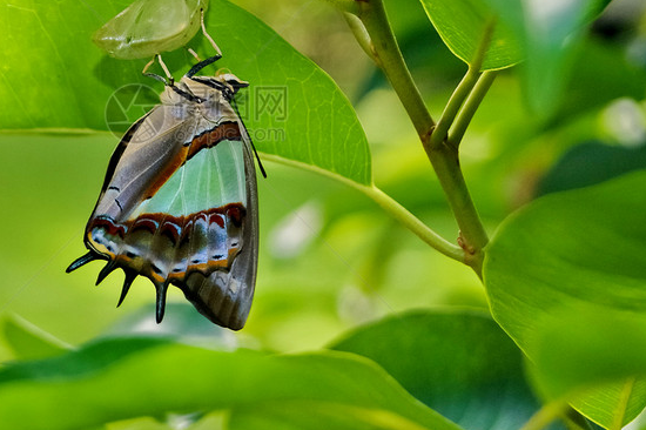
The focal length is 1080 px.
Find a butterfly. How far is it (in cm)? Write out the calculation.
Location: (184, 201)
Edges: (159, 321), (192, 67)
Size in the image = √((192 − 159)² + (321 − 67)²) = 256 px
Actual size ≈ 4.6 cm
Distance = focal length × actual size ÷ size in the image = 1080 × 4.6 ÷ 256 = 19.4 cm
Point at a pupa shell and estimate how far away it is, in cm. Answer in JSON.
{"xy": [159, 15], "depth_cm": 17.8}
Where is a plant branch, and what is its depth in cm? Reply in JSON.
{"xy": [405, 84], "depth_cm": 16.2}
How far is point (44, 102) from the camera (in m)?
0.185
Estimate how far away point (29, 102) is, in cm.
18.5
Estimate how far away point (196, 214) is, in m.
0.196
